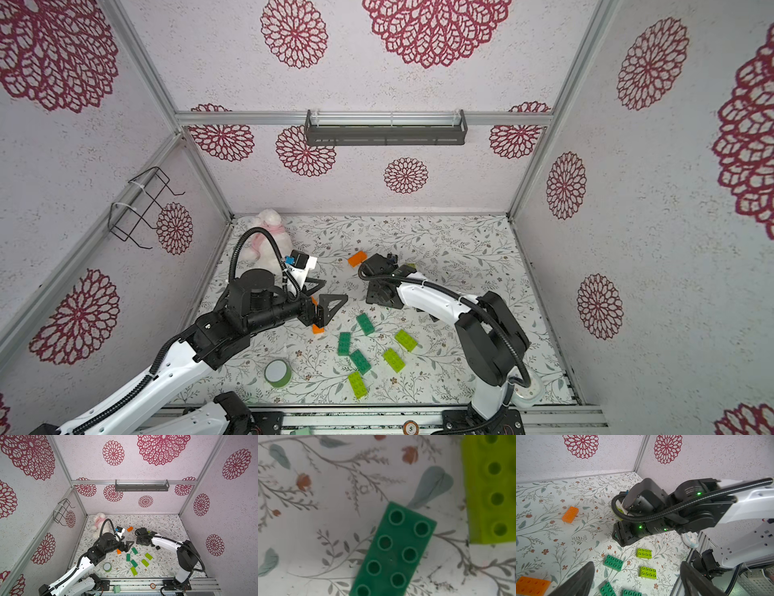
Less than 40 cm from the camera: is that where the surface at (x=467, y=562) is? Yes
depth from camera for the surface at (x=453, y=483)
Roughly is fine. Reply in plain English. The depth is 17 cm.
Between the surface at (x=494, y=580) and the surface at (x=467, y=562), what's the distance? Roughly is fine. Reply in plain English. About 2 cm.
